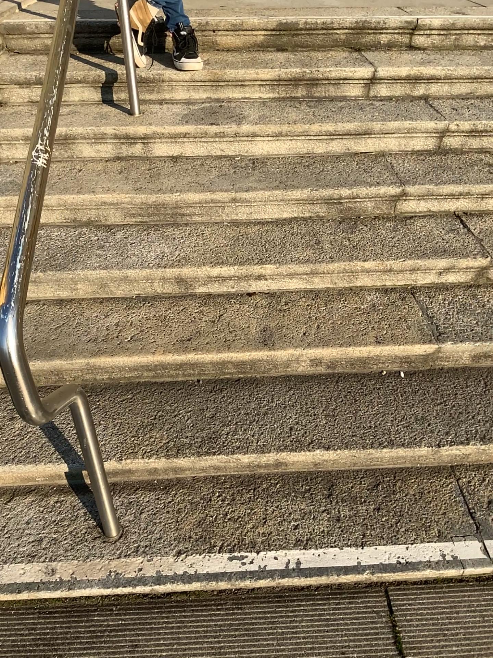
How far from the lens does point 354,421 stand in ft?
5.56

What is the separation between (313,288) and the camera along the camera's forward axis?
6.53 ft

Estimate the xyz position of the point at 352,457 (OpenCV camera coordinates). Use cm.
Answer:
(32, 41, 163)

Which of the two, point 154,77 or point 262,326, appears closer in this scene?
point 262,326

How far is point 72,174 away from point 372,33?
160 centimetres

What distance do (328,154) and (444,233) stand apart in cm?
58

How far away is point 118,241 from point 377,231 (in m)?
0.99

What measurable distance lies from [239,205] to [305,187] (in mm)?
274

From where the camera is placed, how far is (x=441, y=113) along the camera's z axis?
240cm

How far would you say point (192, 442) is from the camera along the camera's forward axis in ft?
5.33

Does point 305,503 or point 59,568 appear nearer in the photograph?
point 59,568

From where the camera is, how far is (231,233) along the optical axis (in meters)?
2.08

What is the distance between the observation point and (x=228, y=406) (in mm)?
1746

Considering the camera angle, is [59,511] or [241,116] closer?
[59,511]

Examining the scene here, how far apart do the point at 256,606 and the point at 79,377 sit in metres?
0.87

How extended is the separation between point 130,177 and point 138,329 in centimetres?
69

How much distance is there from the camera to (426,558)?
1.47 metres

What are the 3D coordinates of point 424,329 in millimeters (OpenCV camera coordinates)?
(607, 24, 1853)

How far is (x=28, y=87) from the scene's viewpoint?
95.2 inches

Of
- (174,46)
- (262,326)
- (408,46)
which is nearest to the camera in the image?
(262,326)

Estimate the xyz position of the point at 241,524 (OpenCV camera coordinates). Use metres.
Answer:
(-0.01, 0.58, 1.56)

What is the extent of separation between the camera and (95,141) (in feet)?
7.45

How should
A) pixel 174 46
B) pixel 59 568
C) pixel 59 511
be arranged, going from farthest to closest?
1. pixel 174 46
2. pixel 59 511
3. pixel 59 568
